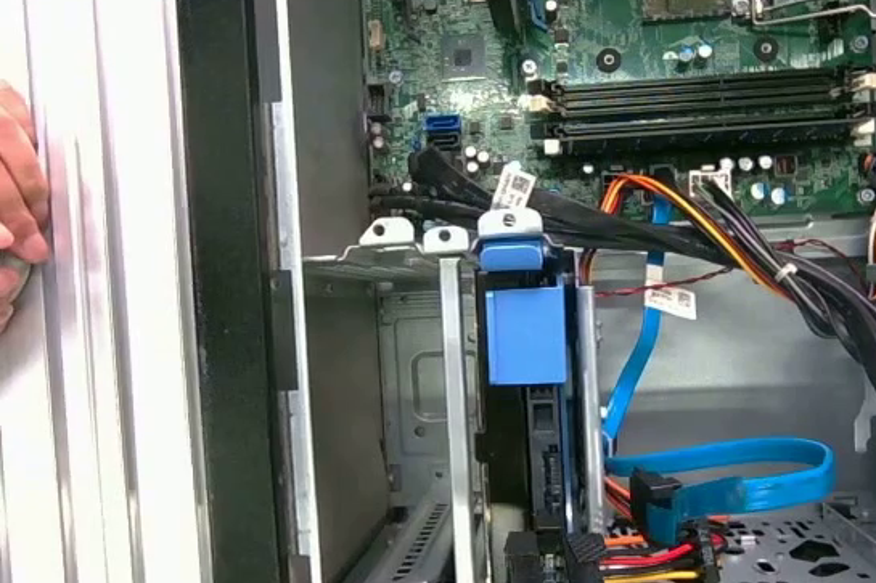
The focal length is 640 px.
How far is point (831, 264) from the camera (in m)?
0.31
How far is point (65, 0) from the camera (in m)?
0.35
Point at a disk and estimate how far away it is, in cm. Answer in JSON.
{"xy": [526, 334], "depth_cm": 17.5}
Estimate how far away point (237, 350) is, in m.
0.16
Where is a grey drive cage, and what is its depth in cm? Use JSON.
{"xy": [410, 408], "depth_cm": 33.5}
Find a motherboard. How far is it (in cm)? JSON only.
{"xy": [643, 21], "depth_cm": 30.8}
